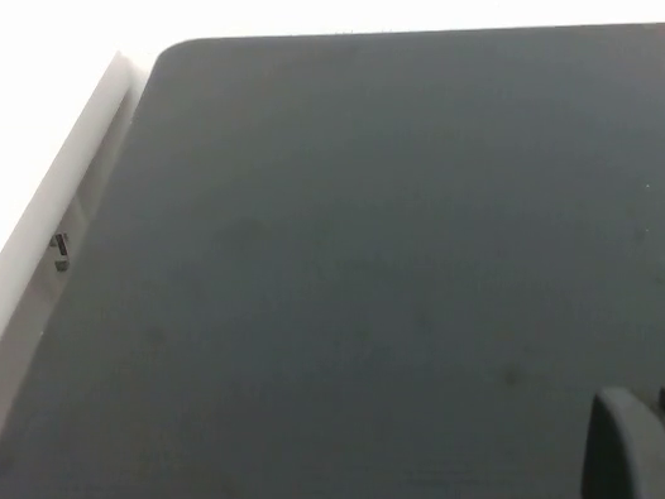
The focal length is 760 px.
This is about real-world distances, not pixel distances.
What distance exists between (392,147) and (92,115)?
222 mm

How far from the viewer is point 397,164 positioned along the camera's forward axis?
42.0 cm

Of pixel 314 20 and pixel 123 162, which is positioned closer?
pixel 123 162

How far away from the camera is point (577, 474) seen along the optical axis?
0.863 feet

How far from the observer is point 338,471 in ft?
0.885

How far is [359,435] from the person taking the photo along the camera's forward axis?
11.06 inches

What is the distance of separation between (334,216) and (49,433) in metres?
0.167

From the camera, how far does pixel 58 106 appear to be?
52.4cm

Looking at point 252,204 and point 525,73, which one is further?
point 525,73

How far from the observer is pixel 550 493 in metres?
0.258

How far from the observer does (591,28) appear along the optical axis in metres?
0.545

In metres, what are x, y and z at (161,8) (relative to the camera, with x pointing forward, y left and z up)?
(0.583, 0.129, 0.183)

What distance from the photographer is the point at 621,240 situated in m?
0.357

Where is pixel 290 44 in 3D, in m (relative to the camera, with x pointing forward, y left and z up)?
(0.552, 0.030, 0.148)

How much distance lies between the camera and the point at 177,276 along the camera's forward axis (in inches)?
14.07

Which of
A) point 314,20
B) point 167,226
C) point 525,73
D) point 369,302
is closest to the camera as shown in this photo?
point 369,302

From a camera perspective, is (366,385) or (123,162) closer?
(366,385)

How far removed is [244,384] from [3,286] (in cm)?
16.8

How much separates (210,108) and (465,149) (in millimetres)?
165

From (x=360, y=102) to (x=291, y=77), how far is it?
60 millimetres

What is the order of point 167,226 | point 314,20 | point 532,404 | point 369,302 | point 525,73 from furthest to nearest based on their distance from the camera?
point 314,20 → point 525,73 → point 167,226 → point 369,302 → point 532,404

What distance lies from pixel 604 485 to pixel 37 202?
0.417 m

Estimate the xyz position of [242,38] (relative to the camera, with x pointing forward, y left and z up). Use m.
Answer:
(0.565, 0.066, 0.155)
